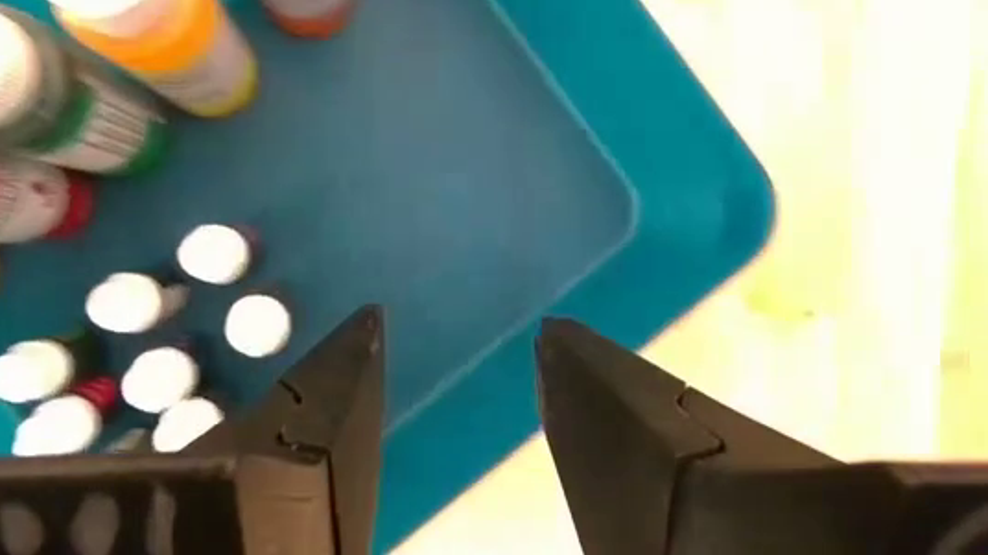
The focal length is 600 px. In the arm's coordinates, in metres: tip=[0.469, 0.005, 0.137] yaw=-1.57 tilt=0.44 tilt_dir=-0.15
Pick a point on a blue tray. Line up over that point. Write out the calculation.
Blue tray: at (520, 170)
Going straight down, the gripper lands at: (420, 308)
Gap right in the picture ≈ 0.038 m
Gap up in the picture ≈ 0.052 m
Picture right, in the arm's axes = (cos(yaw), sin(yaw)) = (cos(-1.57), sin(-1.57)) = (0.001, -1.000)
Picture up, in the arm's axes = (-sin(yaw), cos(yaw)) = (1.000, 0.001)
Move = gap right × picture right + gap up × picture up = 0.038 × (0.001, -1.000) + 0.052 × (1.000, 0.001) = (0.052, -0.038) m
Target = tip + move = (0.469, 0.005) + (0.052, -0.038) = (0.521, -0.033) m
Length of the move = √(0.052² + (-0.038)²) = 0.064 m
Already lined up (within 0.02 m)? 0.064 ≥ 0.02, so no
